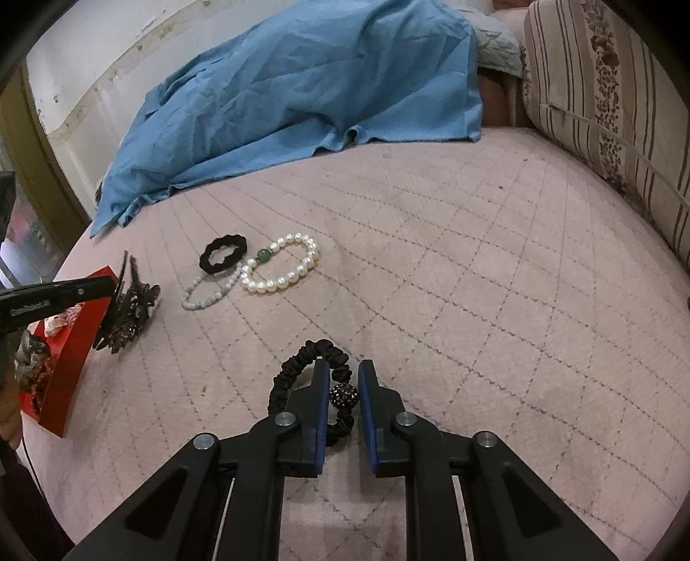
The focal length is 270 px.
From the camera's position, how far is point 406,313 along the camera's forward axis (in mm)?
164

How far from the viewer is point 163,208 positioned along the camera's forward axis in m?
0.44

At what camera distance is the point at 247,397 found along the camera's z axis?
0.484 ft

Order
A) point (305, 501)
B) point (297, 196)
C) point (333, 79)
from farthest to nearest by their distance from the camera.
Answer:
point (333, 79)
point (297, 196)
point (305, 501)

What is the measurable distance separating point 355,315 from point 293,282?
6.2cm

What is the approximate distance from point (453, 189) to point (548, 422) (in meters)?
0.23

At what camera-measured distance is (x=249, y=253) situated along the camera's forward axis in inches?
9.73

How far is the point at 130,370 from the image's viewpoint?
0.18 meters

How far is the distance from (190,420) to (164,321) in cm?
11.5

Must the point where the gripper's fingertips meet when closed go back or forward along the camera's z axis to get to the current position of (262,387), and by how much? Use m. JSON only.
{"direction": "forward", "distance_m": 0.021}

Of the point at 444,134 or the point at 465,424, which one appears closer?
the point at 465,424

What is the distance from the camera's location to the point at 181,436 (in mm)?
133

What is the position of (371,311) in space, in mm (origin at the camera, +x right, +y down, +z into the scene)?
(20, 9, 171)

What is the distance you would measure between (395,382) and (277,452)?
0.09m

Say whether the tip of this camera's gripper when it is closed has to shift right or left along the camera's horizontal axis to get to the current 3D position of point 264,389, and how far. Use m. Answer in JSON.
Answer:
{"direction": "left", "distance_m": 0.047}

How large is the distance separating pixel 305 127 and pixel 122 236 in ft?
1.46

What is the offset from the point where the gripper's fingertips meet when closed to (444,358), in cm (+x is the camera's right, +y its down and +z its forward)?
(5.7, -0.3, 0.8)

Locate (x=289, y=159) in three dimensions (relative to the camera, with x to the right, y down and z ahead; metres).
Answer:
(-0.087, -0.234, 0.400)

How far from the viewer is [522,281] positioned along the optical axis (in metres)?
0.15

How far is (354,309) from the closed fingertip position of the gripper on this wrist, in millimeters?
55

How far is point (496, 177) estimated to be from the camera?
0.25 meters

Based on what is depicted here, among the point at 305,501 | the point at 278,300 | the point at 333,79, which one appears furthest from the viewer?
the point at 333,79

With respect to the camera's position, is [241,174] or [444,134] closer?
[444,134]

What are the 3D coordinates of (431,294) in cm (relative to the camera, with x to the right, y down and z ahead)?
(6.0, -0.2, 16.8)

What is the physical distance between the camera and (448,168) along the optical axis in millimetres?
277
